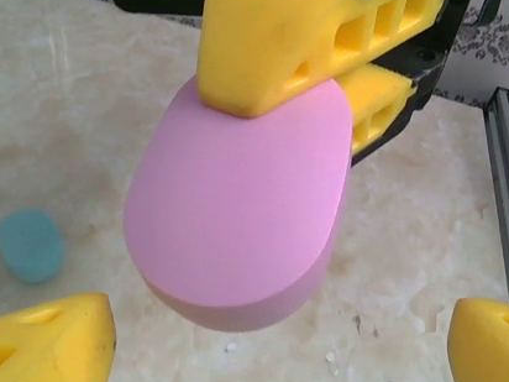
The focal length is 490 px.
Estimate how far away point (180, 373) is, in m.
0.33
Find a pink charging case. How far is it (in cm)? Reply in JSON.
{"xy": [232, 210], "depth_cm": 8.6}
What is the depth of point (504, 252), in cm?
46.6
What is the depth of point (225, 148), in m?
0.09
